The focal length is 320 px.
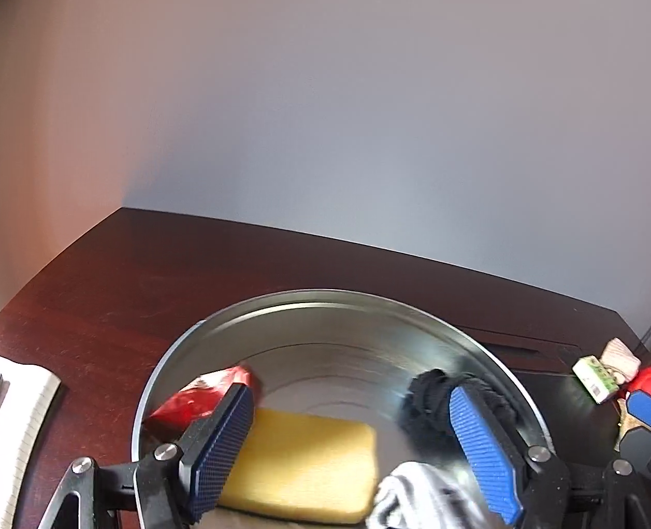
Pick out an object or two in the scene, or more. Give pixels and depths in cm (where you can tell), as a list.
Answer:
- round shiny metal tin (296, 308): 26.0 cm
- white lined notepad (32, 412)
- yellow rectangular sponge (306, 464): 15.6 cm
- crumpled red packet (203, 397): 15.1 cm

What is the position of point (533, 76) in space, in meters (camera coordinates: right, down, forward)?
(0.327, -0.324, 0.374)

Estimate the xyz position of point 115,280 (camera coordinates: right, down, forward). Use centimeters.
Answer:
(-25.5, 1.2, 32.5)

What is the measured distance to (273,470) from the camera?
14.9 cm

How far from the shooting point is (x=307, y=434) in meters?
0.175

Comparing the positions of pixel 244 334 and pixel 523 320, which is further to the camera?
pixel 523 320

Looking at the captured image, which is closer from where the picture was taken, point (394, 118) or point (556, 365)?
point (556, 365)

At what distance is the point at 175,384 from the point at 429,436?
19.5 centimetres

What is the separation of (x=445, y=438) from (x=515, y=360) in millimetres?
190

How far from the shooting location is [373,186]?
49.2 centimetres

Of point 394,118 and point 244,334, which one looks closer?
point 244,334

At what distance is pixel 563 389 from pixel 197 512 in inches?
16.73

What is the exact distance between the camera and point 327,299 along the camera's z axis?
26.7 cm

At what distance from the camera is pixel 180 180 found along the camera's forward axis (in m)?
0.492

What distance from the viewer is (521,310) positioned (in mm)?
458

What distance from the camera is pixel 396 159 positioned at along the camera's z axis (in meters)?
0.468

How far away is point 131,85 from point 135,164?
14.6 centimetres

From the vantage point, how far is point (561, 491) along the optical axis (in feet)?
0.144
